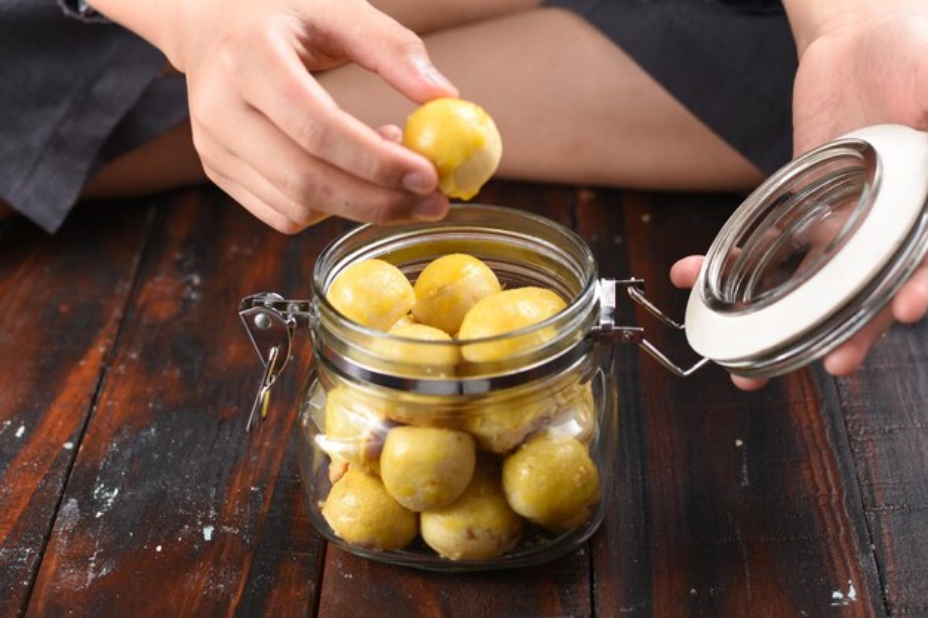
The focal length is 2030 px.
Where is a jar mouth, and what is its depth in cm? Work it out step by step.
Position in the image: (506, 258)
Endpoints: (319, 320), (595, 279)
Size in pixels = √((595 − 319)² + (320 − 279)²) = 279 px
Actual size ≈ 9.5 cm
Depth = focal length × actual size ÷ size in pixels = 2030 × 9.5 ÷ 279 = 69.1 cm
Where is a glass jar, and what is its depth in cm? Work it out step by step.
Position in the image: (460, 408)
Endpoints: (412, 565), (519, 212)
Size in pixels = √((519 − 412)² + (565 − 212)²) = 369 px
Actual size ≈ 12.1 cm
Depth = focal length × actual size ÷ size in pixels = 2030 × 12.1 ÷ 369 = 66.6 cm
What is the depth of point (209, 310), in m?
0.85
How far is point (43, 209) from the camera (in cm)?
89.6
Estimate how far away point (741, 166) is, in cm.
91.1
